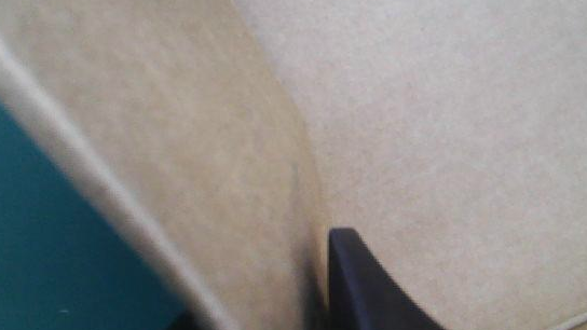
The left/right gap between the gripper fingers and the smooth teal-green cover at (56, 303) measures 7.5 centimetres left.
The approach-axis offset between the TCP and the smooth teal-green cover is 3.7 centimetres.
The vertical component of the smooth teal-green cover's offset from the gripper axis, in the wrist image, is 3.9 centimetres down.
